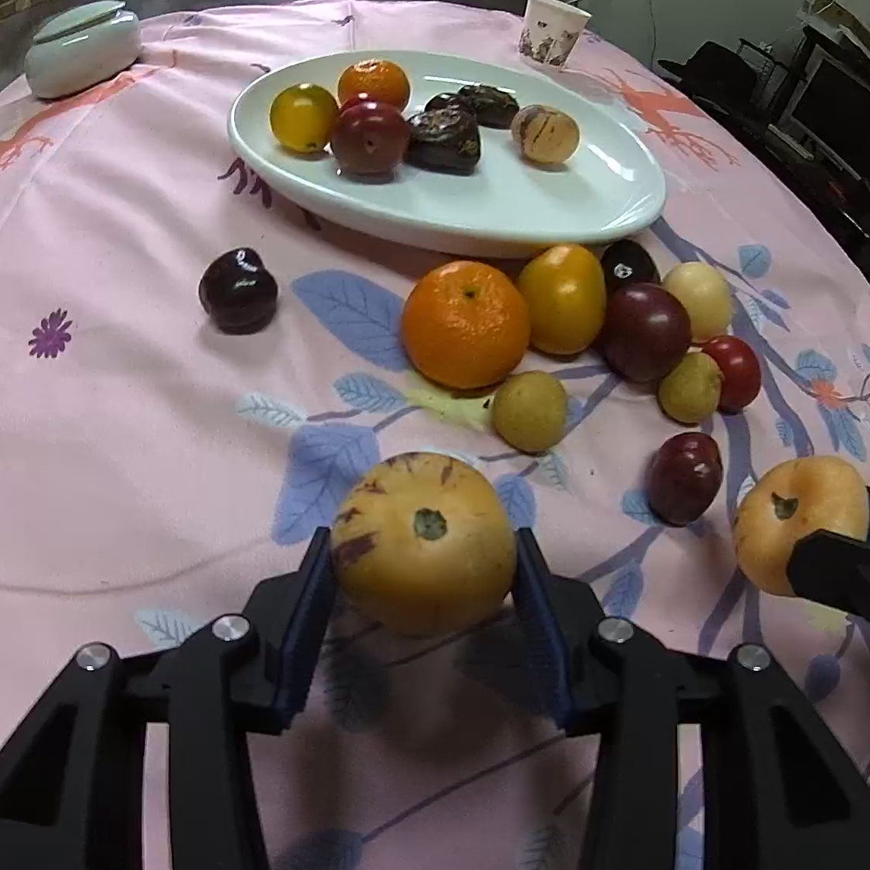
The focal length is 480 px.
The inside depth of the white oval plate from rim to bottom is 0.030 m.
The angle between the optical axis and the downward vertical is 31°.
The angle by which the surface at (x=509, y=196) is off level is 1°.
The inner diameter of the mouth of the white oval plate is 0.248 m.
